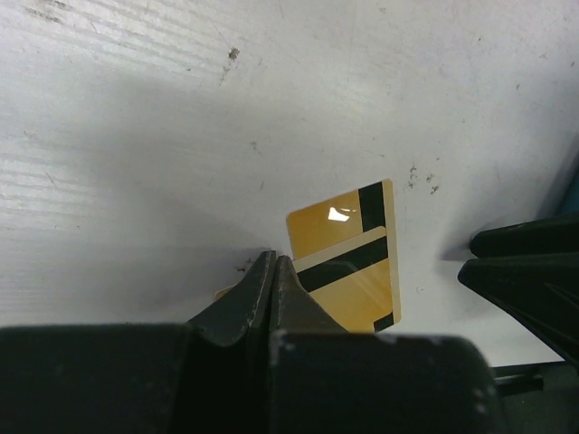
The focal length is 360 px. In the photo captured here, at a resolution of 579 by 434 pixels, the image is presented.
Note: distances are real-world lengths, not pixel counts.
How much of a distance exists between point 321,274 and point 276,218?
38mm

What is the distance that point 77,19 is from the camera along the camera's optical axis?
0.331ft

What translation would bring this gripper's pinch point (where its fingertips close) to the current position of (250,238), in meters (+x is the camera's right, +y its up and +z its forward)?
(-0.010, 0.010, -0.004)

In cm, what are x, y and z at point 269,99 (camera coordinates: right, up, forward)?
(-0.7, 4.4, 13.0)

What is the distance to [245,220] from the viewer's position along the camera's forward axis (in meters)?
0.142

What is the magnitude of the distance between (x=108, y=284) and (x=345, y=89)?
0.382 ft

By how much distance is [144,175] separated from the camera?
12.2 cm

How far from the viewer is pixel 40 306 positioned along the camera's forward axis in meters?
0.123

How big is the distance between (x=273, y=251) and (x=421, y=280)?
0.314 feet

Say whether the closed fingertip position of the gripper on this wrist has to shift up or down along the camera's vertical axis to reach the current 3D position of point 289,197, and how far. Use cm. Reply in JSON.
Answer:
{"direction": "up", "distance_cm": 2.7}

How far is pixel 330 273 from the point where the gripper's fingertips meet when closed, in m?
0.032

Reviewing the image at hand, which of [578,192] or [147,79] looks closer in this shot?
[147,79]

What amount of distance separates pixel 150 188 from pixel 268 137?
46 mm

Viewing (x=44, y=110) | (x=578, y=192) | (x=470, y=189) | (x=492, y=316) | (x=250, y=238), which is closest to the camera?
(x=44, y=110)

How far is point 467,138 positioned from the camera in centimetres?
17.3

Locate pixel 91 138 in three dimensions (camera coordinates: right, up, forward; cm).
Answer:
(-6.2, 2.6, 11.2)

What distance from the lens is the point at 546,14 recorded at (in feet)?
0.545

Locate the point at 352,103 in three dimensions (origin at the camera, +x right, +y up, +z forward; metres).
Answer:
(0.026, 0.047, 0.143)

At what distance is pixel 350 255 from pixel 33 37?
140 millimetres

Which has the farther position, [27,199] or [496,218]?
[496,218]

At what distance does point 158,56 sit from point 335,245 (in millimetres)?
103

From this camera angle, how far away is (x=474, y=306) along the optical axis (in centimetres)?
22.2

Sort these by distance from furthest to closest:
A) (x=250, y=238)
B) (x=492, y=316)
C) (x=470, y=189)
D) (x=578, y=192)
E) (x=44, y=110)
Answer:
(x=492, y=316)
(x=578, y=192)
(x=470, y=189)
(x=250, y=238)
(x=44, y=110)

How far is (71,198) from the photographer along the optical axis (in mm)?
116

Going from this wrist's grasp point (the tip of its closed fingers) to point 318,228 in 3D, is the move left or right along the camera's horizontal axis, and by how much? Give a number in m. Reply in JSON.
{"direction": "right", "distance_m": 0.019}

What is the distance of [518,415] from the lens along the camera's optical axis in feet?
0.978

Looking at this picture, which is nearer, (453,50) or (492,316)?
(453,50)
